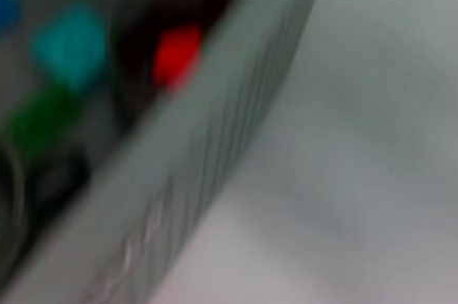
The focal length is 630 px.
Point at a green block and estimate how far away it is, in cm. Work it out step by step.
Position in the image: (39, 124)
Edges: (27, 103), (58, 139)
Span in the image = sqrt((58 - 27)^2 + (139 - 103)^2) = 48 px
True span: about 2.4 cm
Distance = focal length * true span / span in the image = 630 * 2.4 / 48 = 31.5 cm
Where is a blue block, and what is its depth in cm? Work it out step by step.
Position in the image: (69, 49)
Edges: (50, 75), (102, 23)
Span in the image = sqrt((102 - 50)^2 + (75 - 23)^2) = 74 px
True span: about 3.9 cm
Distance = focal length * true span / span in the image = 630 * 3.9 / 74 = 33.2 cm
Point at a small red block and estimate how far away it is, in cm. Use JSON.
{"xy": [178, 49], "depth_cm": 33.4}
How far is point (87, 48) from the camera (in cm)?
33.3
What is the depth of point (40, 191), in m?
0.287
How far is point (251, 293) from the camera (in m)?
0.296
